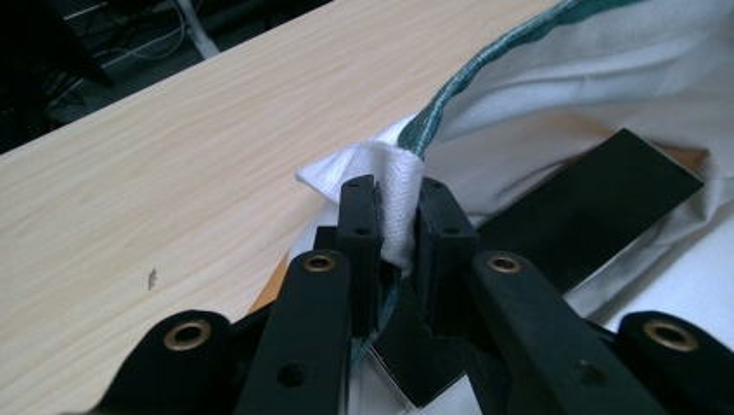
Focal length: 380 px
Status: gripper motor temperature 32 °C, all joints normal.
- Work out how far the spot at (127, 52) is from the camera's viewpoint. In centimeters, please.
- 155.4 cm
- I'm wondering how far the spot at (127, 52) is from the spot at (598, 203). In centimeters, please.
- 187.8 cm
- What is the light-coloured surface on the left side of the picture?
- It is a table top with a pale wood grain.
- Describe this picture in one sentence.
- A black robot gripper pinches the edge of a white fabric item with green trim, which has a dark rectangular object in it and lies on a light wooden table.
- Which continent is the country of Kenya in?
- Kenya is in Africa.
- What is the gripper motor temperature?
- The gripper motor temperature is 32 °C.
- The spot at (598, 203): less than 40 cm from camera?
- Yes
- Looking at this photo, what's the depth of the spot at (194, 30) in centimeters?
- 145.3 cm
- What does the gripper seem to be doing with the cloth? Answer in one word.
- Gripping
